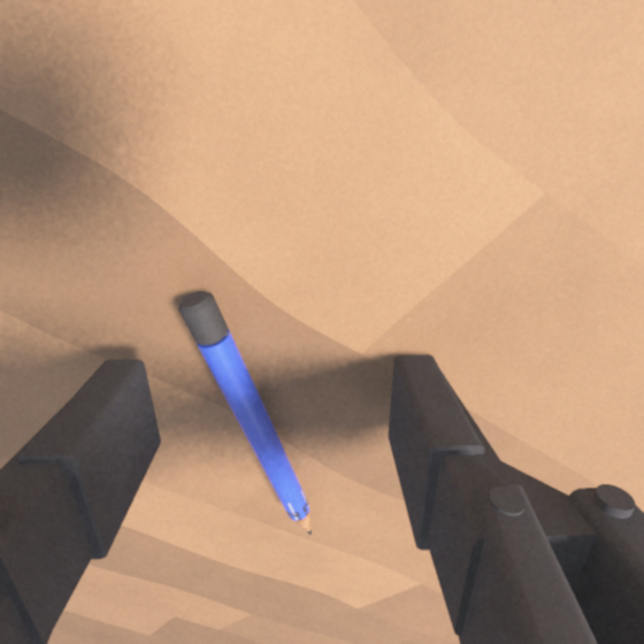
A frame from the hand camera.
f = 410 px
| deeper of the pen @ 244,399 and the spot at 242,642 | the spot at 242,642 |
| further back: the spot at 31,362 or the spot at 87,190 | the spot at 31,362 |
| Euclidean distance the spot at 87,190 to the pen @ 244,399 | 56 millimetres |
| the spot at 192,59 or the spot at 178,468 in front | the spot at 192,59 |
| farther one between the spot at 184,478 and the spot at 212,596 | the spot at 212,596 |
